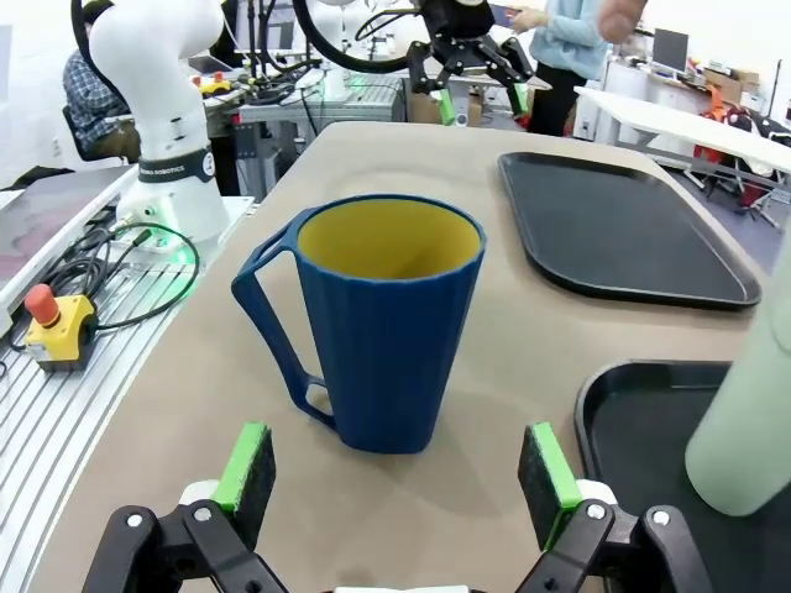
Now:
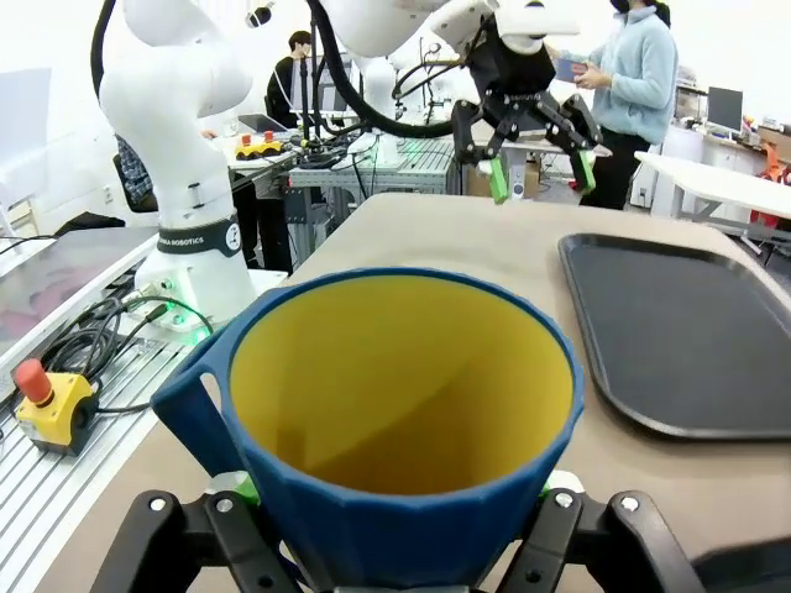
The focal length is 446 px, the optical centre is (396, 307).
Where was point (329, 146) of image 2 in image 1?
[275, 83]
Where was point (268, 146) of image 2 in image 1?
[218, 86]
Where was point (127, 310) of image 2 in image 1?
[115, 238]
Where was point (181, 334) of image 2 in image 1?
[164, 255]
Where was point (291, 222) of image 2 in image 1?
[241, 158]
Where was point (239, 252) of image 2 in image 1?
[213, 178]
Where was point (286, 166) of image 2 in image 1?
[236, 103]
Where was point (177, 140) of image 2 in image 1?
[161, 79]
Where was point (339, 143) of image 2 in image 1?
[285, 80]
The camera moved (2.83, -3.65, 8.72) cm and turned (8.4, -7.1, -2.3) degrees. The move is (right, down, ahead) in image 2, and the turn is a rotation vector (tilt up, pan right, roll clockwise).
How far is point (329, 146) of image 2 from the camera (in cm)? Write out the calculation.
In image 1: (275, 83)
Lens distortion: too large to triangulate
Estimated depth ≈ 189.0 cm
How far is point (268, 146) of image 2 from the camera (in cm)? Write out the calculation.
In image 1: (218, 86)
Lens distortion: too large to triangulate
Estimated depth ≈ 169.1 cm
